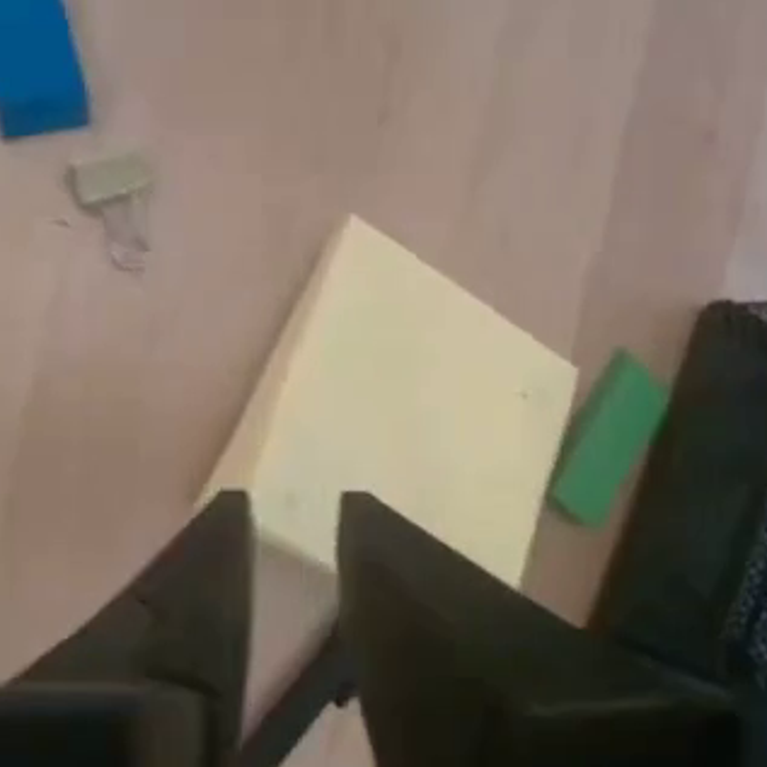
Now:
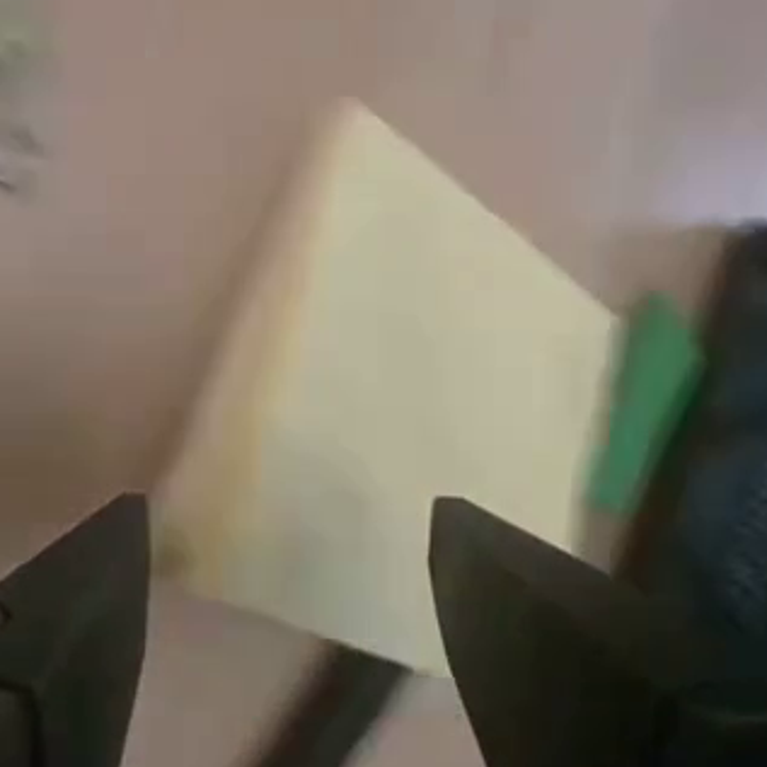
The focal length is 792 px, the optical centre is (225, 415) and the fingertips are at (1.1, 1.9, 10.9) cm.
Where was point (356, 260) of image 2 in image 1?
[360, 321]
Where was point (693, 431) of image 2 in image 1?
[657, 457]
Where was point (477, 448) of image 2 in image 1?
[451, 458]
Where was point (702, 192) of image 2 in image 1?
[666, 275]
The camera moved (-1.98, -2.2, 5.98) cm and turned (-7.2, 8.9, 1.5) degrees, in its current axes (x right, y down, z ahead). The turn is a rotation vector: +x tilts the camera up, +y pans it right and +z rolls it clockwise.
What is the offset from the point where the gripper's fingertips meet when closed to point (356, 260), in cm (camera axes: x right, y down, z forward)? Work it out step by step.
In image 1: (360, 321)
Lens distortion: small
With the camera's turn undone = (360, 321) rotated by (7.2, -8.9, -1.5) degrees = (233, 218)
Shift in x = 233 - 356 = -123 px
Pixels from centre = 233 - 225 = 8 px
Depth = (focal length * move right - pixels from centre * move ahead) / shift = (792 * (-1.98) - 8 * 5.98) / (-123) = (-1568.16 - 47.84) / (-123) = -1616 / (-123) = 13.1 cm
Right of the camera = (x - centre x) * depth / focal length = (356 - 225) * 13.1 / 792 = 2.2 cm
Down from the camera = (y - centre y) * depth / focal length = (260 - 415) * 13.1 / 792 = -2.6 cm
Offset = (right, down, depth) - fingertips = (2.2, -2.6, 13.1) - (1.1, 1.9, 10.9) = (1.1, -4.5, 2.2) cm
Is that point where the fingertips would close? no
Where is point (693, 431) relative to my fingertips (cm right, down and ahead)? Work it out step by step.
In image 1: (657, 457)
Lens distortion: small
With the camera's turn undone = (657, 457) rotated by (7.2, -8.9, -1.5) degrees = (509, 349)
Shift in x = 509 - 693 = -184 px
Pixels from centre = 509 - 225 = 284 px
Depth = (focal length * move right - pixels from centre * move ahead) / shift = (792 * (-1.98) - 284 * 5.98) / (-184) = (-1568.16 - 1698.32) / (-184) = -3266.48 / (-184) = 17.8 cm
Right of the camera = (x - centre x) * depth / focal length = (693 - 225) * 17.8 / 792 = 10.5 cm
Down from the camera = (y - centre y) * depth / focal length = (431 - 415) * 17.8 / 792 = 0.4 cm
Offset = (right, down, depth) - fingertips = (10.5, 0.4, 17.8) - (1.1, 1.9, 10.9) = (9.4, -1.5, 6.9) cm
Is that point where the fingertips would close? no
